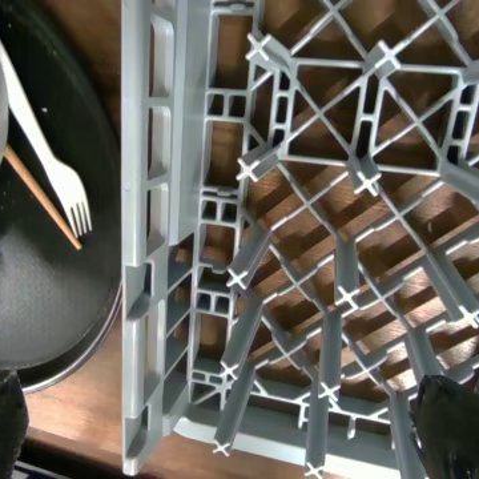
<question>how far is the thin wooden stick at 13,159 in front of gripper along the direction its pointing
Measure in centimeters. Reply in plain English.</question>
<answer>Measured along the approach axis, the fingertips are short of the thin wooden stick at 13,159 by 24.7 centimeters.</answer>
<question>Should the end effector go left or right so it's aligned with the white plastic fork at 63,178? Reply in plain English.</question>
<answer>The white plastic fork at 63,178 is positioned to the gripper's left.</answer>
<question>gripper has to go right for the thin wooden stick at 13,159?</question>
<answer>No</answer>
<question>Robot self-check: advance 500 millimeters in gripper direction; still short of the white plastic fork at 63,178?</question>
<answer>No</answer>
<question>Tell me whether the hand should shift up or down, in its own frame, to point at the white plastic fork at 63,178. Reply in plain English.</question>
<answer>In the end effector's frame, pointing straight at the white plastic fork at 63,178 requires the gripper to move down.</answer>
